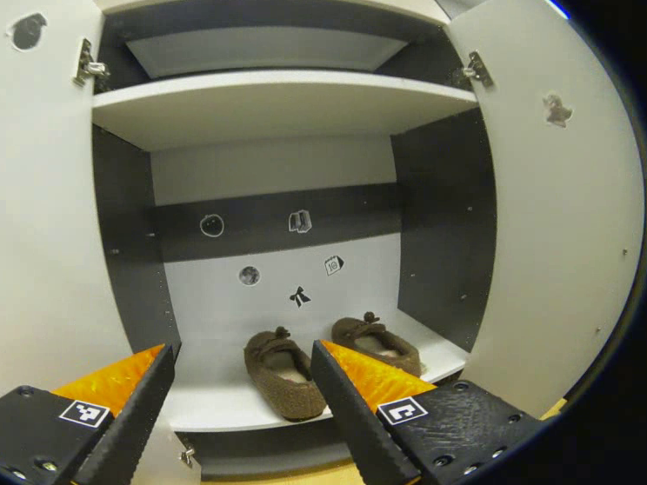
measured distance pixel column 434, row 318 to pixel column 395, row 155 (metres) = 0.39
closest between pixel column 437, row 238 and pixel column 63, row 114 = pixel column 63, row 114
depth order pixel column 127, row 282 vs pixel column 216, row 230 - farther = pixel column 216, row 230
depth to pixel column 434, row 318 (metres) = 0.51
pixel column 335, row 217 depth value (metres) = 0.56
